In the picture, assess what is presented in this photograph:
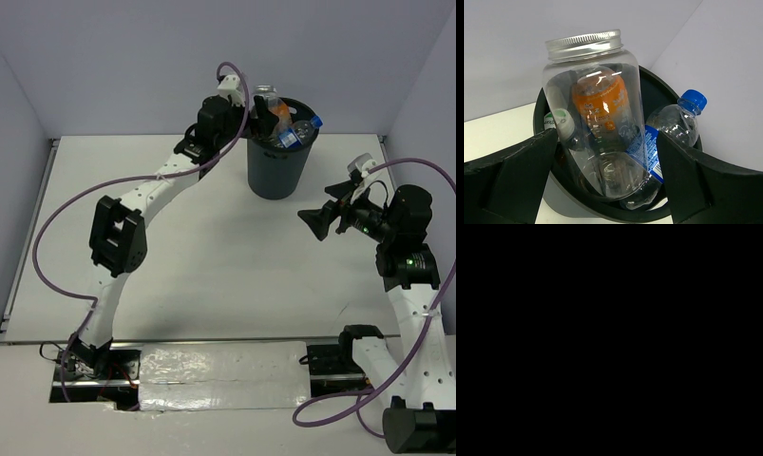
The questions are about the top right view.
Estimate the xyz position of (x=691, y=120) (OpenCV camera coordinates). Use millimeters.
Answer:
(90, 8, 211)

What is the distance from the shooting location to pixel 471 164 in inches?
3.00

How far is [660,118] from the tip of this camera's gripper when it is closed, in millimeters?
84

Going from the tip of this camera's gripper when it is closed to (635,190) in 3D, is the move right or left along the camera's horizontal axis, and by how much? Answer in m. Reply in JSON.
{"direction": "right", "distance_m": 0.028}

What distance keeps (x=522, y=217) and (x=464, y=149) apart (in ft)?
1.062

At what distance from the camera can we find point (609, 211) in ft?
0.490

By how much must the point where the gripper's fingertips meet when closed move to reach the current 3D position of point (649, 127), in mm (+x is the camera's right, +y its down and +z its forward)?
(46, -1, 58)

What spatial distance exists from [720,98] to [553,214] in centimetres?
51.8

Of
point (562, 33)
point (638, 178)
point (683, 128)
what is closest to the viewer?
point (638, 178)

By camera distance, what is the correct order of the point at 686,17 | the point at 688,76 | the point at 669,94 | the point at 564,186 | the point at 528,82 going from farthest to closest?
the point at 688,76
the point at 686,17
the point at 528,82
the point at 669,94
the point at 564,186

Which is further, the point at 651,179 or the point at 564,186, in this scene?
the point at 651,179

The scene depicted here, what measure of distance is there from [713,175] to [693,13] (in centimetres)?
57.3

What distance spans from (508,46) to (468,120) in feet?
0.618

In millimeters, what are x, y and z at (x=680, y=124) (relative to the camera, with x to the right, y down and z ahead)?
(75, 11, 207)

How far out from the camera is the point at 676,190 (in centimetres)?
10.2

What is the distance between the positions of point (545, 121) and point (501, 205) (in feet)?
0.341

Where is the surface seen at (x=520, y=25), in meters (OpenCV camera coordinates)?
(-0.134, -0.127, 0.262)

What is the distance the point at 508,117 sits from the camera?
39.2 centimetres

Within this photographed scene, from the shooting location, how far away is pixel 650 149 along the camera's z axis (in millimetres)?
193

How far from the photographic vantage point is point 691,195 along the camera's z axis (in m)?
0.083

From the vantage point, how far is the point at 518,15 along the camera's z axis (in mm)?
247

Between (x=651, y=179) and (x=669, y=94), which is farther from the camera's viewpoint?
(x=669, y=94)

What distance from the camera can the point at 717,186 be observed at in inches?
2.45

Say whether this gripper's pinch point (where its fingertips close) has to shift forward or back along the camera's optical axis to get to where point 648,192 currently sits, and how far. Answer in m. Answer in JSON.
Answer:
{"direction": "forward", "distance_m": 0.039}

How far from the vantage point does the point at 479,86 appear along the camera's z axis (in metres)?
0.308

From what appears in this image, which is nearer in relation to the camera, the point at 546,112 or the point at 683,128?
the point at 546,112

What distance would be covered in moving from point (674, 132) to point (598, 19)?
255 mm
